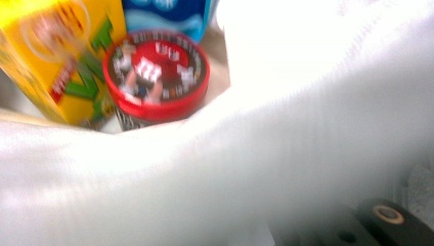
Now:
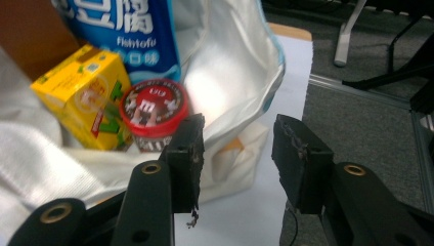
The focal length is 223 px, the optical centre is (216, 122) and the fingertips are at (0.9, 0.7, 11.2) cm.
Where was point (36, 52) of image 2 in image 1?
out of view
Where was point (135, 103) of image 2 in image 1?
[130, 61]
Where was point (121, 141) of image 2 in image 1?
[98, 113]
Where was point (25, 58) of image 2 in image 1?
out of view
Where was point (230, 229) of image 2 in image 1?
out of view
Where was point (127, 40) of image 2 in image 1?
out of view
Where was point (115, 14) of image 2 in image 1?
out of view
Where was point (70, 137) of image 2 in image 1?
[16, 94]
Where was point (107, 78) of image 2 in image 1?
[90, 8]
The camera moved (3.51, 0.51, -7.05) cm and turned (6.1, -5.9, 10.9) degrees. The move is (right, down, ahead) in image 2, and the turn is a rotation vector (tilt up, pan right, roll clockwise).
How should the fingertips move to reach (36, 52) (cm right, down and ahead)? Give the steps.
Match in image 1: out of view, so can't triangulate
Depth ≈ 18.9 cm
Right of the camera ≈ -15.4 cm
Down from the camera ≈ -6.0 cm
From the fingertips = (right, down, depth) - fingertips = (-15.4, -6.0, 18.9) - (0.9, 0.7, 11.2) = (-16.3, -6.7, 7.7) cm
Would closing now pinch that exact spot? no
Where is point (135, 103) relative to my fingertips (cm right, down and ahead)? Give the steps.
Match in image 1: (130, 61)
Lens distortion: small
With the camera's turn undone = (130, 61) rotated by (-6.1, 5.9, -10.9) degrees = (150, 102)
Disparity in x = 150 - 135 = 15 px
Pixels from centre = 150 - 216 = -66 px
Depth = (focal length · move right - pixels from centre · move ahead) / disparity = (223 · 3.51 - (-66) · (-7.05)) / 15 = (782.73 - 465.3) / 15 = 317.43 / 15 = 21.2 cm
Right of the camera = (x - centre x) · depth / focal length = (135 - 216) · 21.2 / 223 = -7.7 cm
Down from the camera = (y - centre y) · depth / focal length = (103 - 122) · 21.2 / 223 = -1.8 cm
From the fingertips = (right, down, depth) - fingertips = (-7.7, -1.8, 21.2) - (0.9, 0.7, 11.2) = (-8.6, -2.5, 10.0) cm
Would closing now pinch that exact spot? no
